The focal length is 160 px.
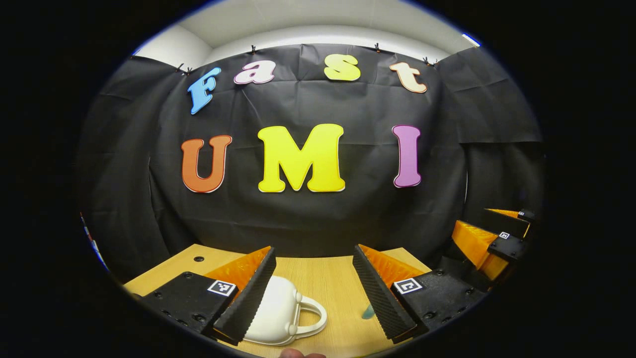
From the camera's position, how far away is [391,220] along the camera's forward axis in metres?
0.591

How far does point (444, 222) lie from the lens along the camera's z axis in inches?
22.77

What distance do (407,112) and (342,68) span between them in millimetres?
387

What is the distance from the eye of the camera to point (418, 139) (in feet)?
1.894

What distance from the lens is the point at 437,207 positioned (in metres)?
0.582

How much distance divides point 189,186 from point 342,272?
0.778 meters

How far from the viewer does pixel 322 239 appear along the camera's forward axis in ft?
1.917

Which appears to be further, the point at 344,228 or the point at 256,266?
the point at 344,228

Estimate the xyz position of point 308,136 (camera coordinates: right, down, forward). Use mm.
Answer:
(-33, -185, 565)

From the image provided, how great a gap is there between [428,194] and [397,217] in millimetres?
196

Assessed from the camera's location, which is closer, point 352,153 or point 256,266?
point 256,266

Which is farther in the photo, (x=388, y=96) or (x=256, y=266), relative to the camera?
(x=388, y=96)

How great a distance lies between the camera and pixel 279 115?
0.561 meters

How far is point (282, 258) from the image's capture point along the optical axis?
0.585 metres

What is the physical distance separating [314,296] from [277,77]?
974 millimetres

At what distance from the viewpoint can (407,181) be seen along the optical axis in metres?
0.581

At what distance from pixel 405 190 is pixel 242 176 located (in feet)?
2.165

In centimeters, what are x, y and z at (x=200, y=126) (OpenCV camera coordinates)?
(-54.5, -28.9, 54.9)

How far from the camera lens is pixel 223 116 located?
0.554 m

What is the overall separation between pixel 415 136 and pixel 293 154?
53.2cm

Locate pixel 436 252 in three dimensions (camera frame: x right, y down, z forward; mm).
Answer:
(641, 436, 579)
